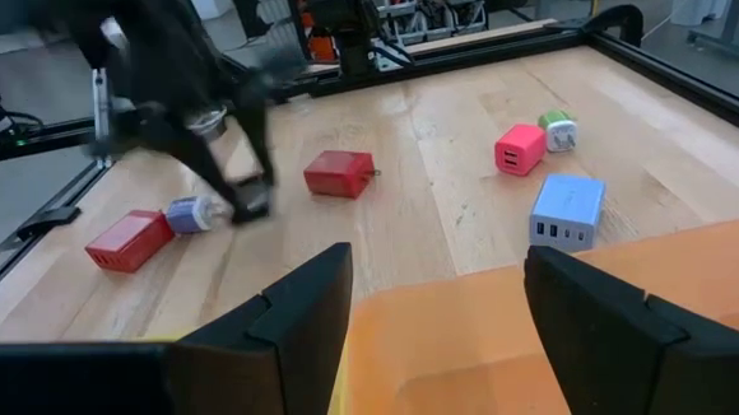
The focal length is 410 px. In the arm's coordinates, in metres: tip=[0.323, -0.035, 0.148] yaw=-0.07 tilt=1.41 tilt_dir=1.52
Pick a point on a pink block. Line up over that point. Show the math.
Pink block: pixel (520, 145)
Spot straight below the gripper: below the picture
Gap right in the picture: about 0.085 m
Gap up in the picture: about 0.253 m
Picture right, in the arm's axes = (cos(yaw), sin(yaw)) = (cos(-0.07), sin(-0.07)) = (0.998, -0.070)
Picture up, in the arm's axes = (-sin(yaw), cos(yaw)) = (0.070, 0.998)
Move = gap right * picture right + gap up * picture up = 0.085 * (0.998, -0.070) + 0.253 * (0.070, 0.998) = (0.103, 0.247) m
Target = tip + move = (0.323, -0.035) + (0.103, 0.247) = (0.426, 0.212) m
Distance to move = sqrt(0.103^2 + 0.247^2) = 0.268 m
Already lined up (within 0.02 m)? 0.268 >= 0.02, so no
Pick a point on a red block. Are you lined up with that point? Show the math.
Red block: pixel (130, 242)
Spot straight below the gripper: below the picture
Gap right in the picture: about -0.265 m
Gap up in the picture: about 0.200 m
Picture right, in the arm's axes = (cos(yaw), sin(yaw)) = (cos(-0.07), sin(-0.07)) = (0.998, -0.070)
Picture up, in the arm's axes = (-sin(yaw), cos(yaw)) = (0.070, 0.998)
Move = gap right * picture right + gap up * picture up = -0.265 * (0.998, -0.070) + 0.200 * (0.070, 0.998) = (-0.250, 0.218) m
Target = tip + move = (0.323, -0.035) + (-0.250, 0.218) = (0.073, 0.183) m
Distance to move = sqrt((-0.250)^2 + 0.218^2) = 0.332 m
Lined up (within 0.02 m)? 0.332 >= 0.02, so no
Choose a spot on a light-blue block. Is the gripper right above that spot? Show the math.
Light-blue block: pixel (566, 213)
Spot straight below the gripper: below the picture
Gap right in the picture: about 0.093 m
Gap up in the picture: about 0.159 m
Picture right, in the arm's axes = (cos(yaw), sin(yaw)) = (cos(-0.07), sin(-0.07)) = (0.998, -0.070)
Picture up, in the arm's axes = (-sin(yaw), cos(yaw)) = (0.070, 0.998)
Move = gap right * picture right + gap up * picture up = 0.093 * (0.998, -0.070) + 0.159 * (0.070, 0.998) = (0.104, 0.152) m
Target = tip + move = (0.323, -0.035) + (0.104, 0.152) = (0.427, 0.117) m
Distance to move = sqrt(0.104^2 + 0.152^2) = 0.184 m
Lined up (within 0.02 m)? 0.184 >= 0.02, so no
